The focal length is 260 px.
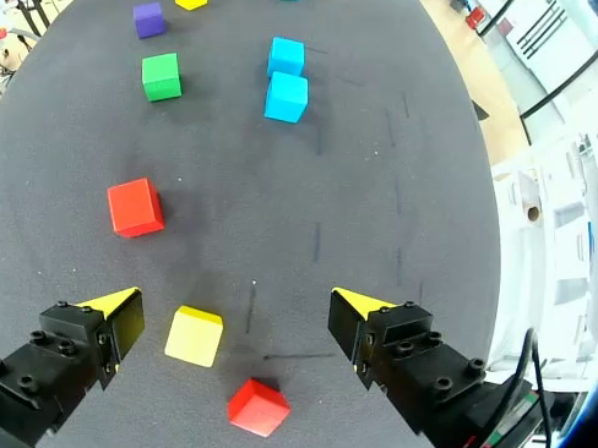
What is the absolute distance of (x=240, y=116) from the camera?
20.2 cm

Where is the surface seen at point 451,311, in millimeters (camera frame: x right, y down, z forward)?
(170, 96, 235)

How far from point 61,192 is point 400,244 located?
0.297 metres

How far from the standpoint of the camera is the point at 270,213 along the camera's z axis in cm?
19.4

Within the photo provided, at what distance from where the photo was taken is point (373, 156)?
0.234 metres

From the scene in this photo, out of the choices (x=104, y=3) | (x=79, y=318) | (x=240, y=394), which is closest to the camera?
(x=79, y=318)

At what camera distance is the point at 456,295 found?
0.240 meters

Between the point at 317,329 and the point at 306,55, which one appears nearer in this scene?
the point at 317,329

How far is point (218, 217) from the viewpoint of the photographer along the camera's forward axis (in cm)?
18.2

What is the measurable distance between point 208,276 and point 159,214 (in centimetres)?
5.6

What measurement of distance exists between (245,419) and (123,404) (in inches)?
3.96

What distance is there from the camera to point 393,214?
22.8 cm

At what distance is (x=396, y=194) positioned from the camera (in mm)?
234

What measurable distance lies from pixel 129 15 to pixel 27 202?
0.256 metres

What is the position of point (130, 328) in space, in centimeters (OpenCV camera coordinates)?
(-6.4, 4.4, 8.1)

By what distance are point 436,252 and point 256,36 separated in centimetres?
29.7

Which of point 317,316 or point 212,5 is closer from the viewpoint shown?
point 317,316

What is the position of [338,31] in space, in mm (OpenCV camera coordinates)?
(66, -246, 267)

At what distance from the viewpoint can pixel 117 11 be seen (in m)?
0.182

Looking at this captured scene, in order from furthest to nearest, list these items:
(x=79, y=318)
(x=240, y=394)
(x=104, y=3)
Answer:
(x=104, y=3) → (x=240, y=394) → (x=79, y=318)

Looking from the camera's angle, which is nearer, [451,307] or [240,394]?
[240,394]

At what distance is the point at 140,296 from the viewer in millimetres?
91

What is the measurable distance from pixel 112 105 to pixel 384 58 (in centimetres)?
32.6
